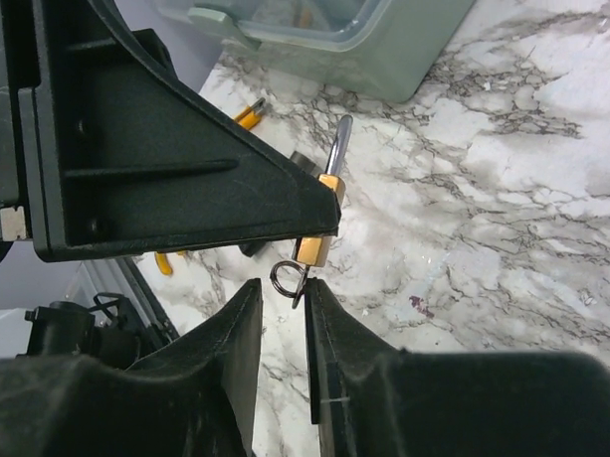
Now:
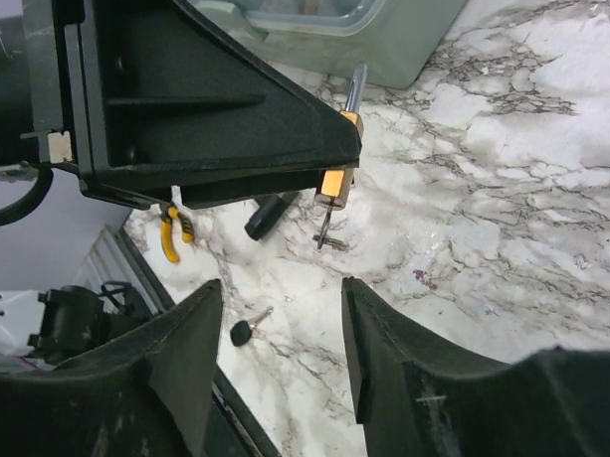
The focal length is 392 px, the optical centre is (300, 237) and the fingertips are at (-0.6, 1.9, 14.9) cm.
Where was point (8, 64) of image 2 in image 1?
out of view
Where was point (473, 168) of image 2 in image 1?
[473, 190]
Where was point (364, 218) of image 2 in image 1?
[360, 238]
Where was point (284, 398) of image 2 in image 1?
[276, 423]
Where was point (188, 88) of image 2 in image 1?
[156, 151]
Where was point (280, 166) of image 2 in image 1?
[253, 237]
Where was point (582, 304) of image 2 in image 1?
[586, 343]
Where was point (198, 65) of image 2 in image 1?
[166, 121]
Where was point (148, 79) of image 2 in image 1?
[113, 140]
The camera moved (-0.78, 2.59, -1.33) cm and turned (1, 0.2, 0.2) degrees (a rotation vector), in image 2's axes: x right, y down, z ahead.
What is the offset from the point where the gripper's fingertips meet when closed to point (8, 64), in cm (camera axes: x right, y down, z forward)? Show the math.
Same point in image 1: out of view, so can't triangulate
Depth ≈ 13.2 cm
Right of the camera ≈ -10.0 cm
Down from the camera ≈ -5.9 cm
Offset = (right, down, depth) − fingertips = (-10.0, -5.9, 13.2) − (-0.6, 1.9, 14.9) = (-9.4, -7.8, -1.7) cm
Would closing now pinch that exact spot? no
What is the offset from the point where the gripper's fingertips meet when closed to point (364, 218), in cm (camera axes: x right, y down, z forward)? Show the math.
Same point in image 1: (360, 238)
Lens distortion: small
Without the rotation = (360, 238) rotated by (-1, -0.2, -0.2) degrees = (359, 245)
Parallax in y = 245 − 218 = 27 px
Pixels from centre = 245 − 237 = 8 px
Depth = (focal length × move down − pixels from centre × move ahead) ÷ parallax = (392 × 2.59 − 8 × (-1.33)) ÷ 27 = (1015.28 − (-10.64)) ÷ 27 = 1025.92 ÷ 27 = 38.0 cm
Right of the camera = (x − centre x) × depth ÷ focal length = (364 − 300) × 38.0 ÷ 392 = 6.2 cm
Down from the camera = (y − centre y) × depth ÷ focal length = (218 − 237) × 38.0 ÷ 392 = -1.8 cm
Offset = (right, down, depth) − fingertips = (6.2, -1.8, 38.0) − (-0.6, 1.9, 14.9) = (6.8, -3.7, 23.1) cm
Would closing now pinch that exact spot? no
